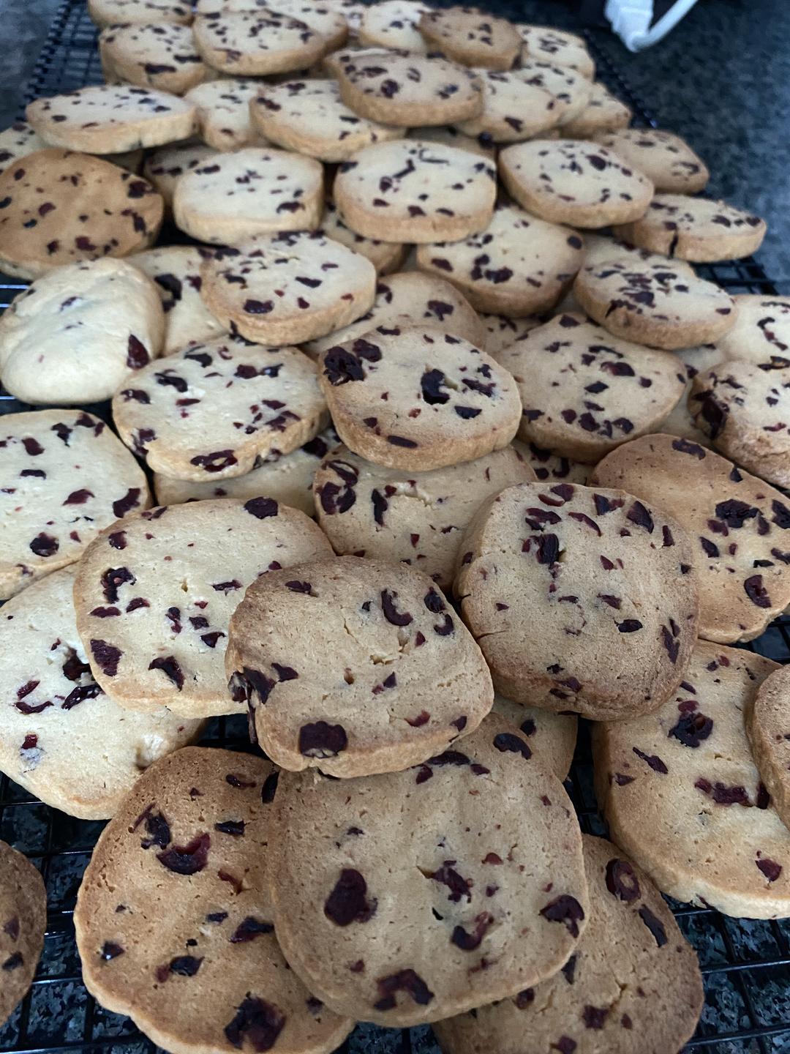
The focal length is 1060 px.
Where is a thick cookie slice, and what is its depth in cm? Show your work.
Position in the image: (429, 879)
Opposite edges: (277, 924), (581, 838)
Apparent size = √((581 − 277)² + (924 − 838)²) = 316 px
Real size ≈ 5.5 cm
Distance from the camera = focal length × real size / apparent size = 1060 × 5.5 / 316 = 18.4 cm
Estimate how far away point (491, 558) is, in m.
0.22
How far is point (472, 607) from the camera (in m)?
0.21
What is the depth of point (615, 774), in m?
0.21
